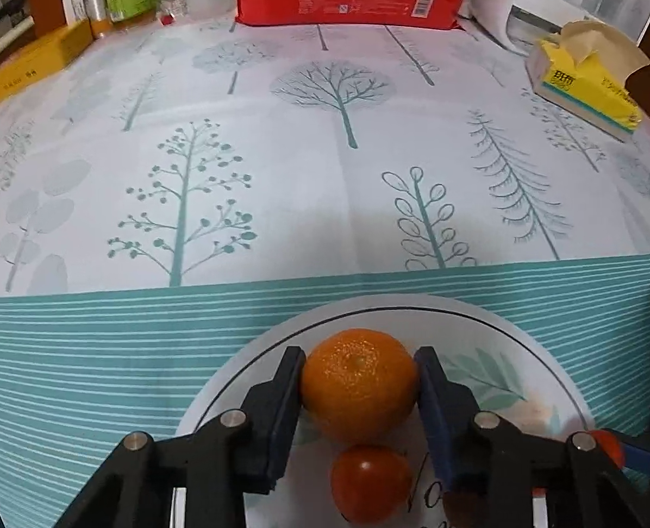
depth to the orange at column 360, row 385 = 3.8 in.
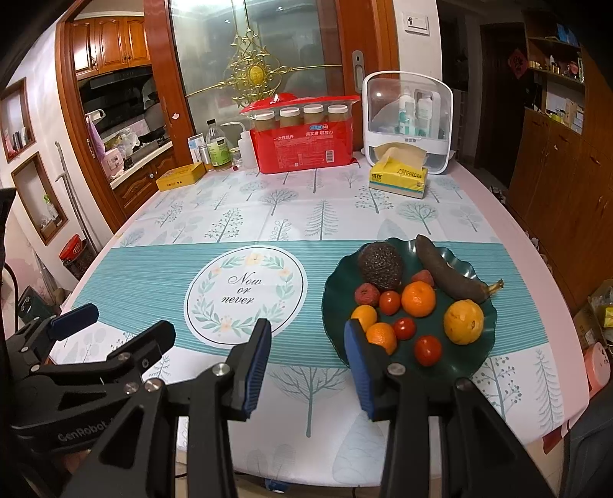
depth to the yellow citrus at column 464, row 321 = 8.4 in.
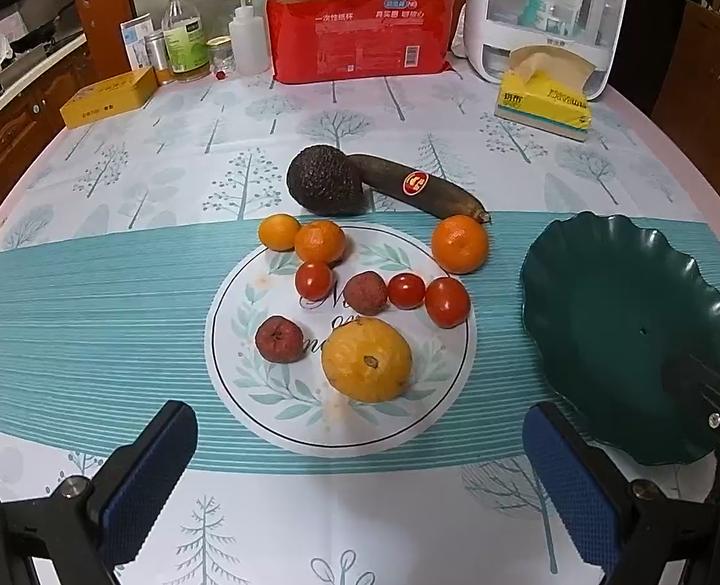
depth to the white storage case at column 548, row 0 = 17.6 in.
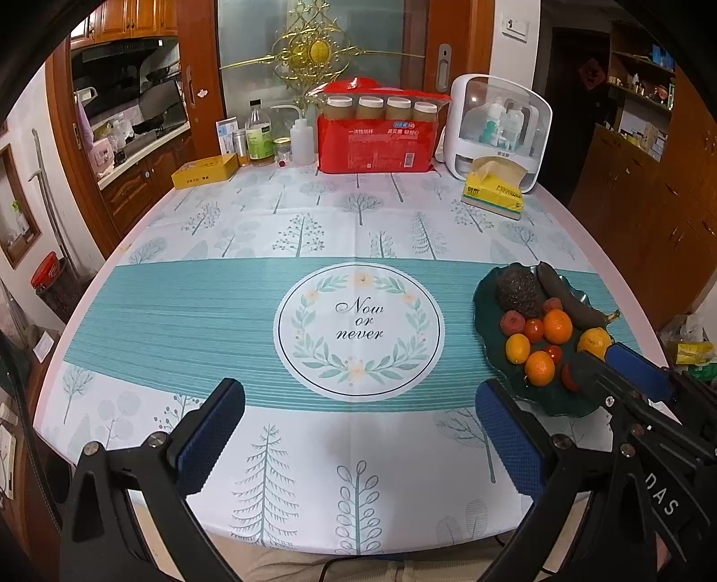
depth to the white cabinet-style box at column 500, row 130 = 20.7 in.
